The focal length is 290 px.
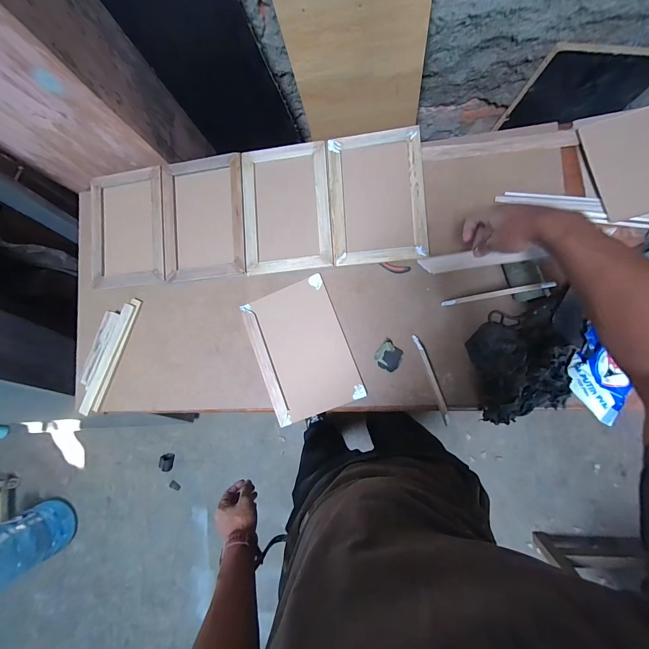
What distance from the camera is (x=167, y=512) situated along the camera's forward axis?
1.550m

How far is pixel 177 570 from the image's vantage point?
5.047 ft

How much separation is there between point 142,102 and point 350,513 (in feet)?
3.166

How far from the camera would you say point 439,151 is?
649 mm

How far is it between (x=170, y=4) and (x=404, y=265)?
31.67 inches

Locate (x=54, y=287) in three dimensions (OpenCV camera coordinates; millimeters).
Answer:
(-794, -110, 883)

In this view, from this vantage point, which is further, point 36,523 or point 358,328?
point 36,523

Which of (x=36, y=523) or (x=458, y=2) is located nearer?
(x=458, y=2)

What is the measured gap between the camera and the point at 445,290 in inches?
24.85

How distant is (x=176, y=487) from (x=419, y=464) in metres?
1.497

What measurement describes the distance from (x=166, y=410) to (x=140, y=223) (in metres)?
0.469

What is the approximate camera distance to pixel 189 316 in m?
0.723

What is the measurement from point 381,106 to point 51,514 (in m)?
2.356

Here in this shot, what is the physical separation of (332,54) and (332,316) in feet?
2.091

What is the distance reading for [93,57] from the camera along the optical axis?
605 mm

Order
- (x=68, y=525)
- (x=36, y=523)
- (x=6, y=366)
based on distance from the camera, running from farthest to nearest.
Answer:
(x=68, y=525) → (x=36, y=523) → (x=6, y=366)

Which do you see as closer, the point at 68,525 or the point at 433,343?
the point at 433,343

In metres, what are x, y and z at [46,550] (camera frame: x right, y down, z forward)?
(-1.345, 1.096, 1.454)

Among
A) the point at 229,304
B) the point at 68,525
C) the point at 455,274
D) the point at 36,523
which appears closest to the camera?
the point at 455,274

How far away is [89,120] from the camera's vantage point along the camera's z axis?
0.663 m

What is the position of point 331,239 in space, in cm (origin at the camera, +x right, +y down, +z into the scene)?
(1.8, -19.1, 66.1)

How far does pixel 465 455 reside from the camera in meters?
1.282

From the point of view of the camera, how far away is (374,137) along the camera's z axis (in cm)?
66.0
